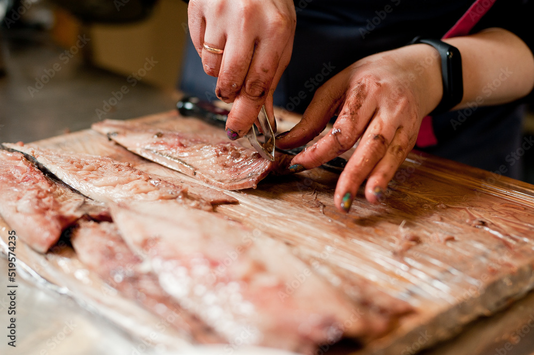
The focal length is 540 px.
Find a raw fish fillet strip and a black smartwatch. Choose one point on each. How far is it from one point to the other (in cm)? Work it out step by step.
Raw fish fillet strip: pixel (195, 153), depth ≈ 51.8 cm
Black smartwatch: pixel (447, 73), depth ≈ 51.5 cm
Offset in the image plane ≈ 25.1 cm
Depth offset = 51.8 - 51.5 = 0.3 cm
Total distance = √(offset in the image plane² + depth offset²) = √(25.1² + 0.3²) = 25.1 cm
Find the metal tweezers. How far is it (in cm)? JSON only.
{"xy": [267, 134], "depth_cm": 48.1}
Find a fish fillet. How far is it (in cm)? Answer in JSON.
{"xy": [107, 176], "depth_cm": 46.1}
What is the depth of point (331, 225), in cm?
43.0
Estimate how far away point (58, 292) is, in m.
0.376
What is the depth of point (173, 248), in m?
0.370
